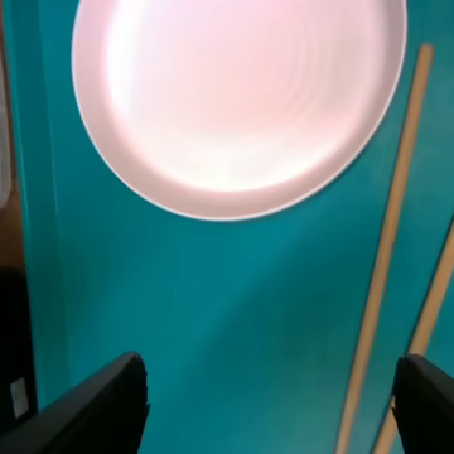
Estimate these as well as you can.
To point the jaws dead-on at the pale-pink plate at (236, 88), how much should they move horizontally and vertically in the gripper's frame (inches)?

Move the gripper 0.8 in left and 1.8 in up.

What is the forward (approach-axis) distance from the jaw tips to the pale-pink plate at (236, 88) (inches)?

That'd be 6.9 in.

